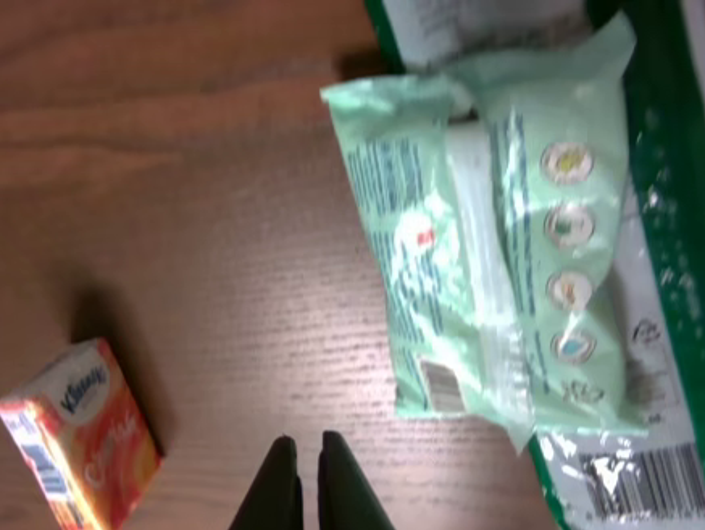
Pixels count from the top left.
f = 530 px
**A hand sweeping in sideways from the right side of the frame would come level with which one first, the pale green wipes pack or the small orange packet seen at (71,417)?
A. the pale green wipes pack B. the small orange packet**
A. the pale green wipes pack

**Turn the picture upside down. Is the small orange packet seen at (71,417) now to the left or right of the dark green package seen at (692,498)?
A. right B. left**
A. right

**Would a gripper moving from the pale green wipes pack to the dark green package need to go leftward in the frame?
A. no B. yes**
A. no

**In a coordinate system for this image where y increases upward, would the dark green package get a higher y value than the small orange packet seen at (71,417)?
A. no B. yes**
A. no

